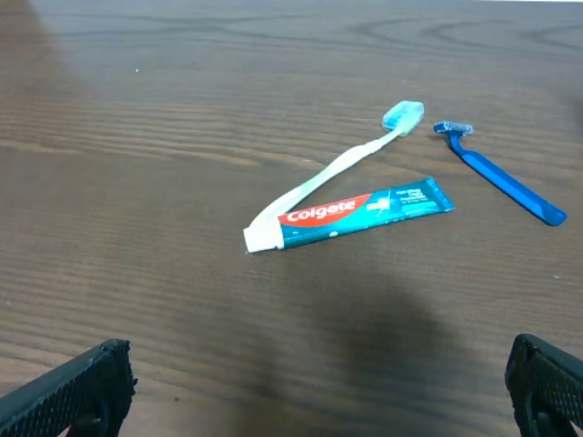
> Give me the side offset to the toothpaste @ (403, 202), measured from the fingertips. Round it.
right 6 cm
> To grab the blue disposable razor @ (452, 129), do I steer left or right?
right
> Teleop check — nudging the hand 10 cm forward, would it still be short of the toothpaste? (yes/no)
yes
